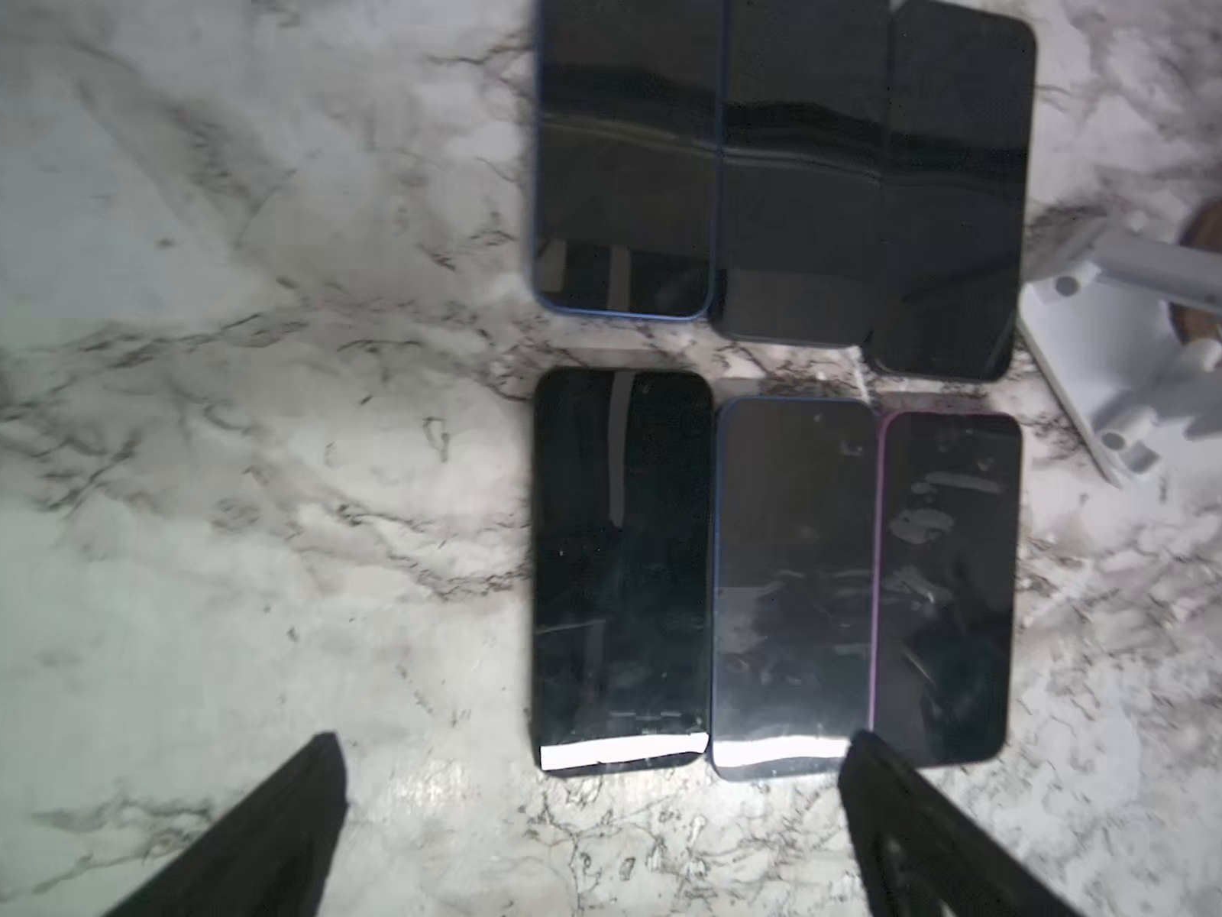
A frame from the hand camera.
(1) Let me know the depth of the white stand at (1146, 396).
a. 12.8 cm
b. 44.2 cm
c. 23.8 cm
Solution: c
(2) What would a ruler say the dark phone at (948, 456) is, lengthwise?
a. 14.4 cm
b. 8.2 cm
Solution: a
